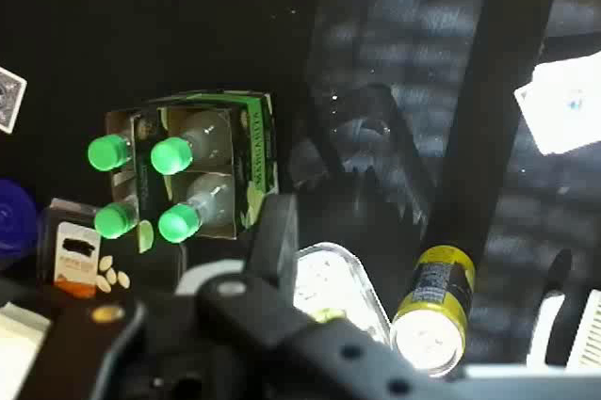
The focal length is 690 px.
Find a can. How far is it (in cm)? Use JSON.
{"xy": [430, 326], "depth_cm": 51.6}
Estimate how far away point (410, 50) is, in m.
0.626
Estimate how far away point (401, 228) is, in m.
0.661
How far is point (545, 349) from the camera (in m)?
0.642
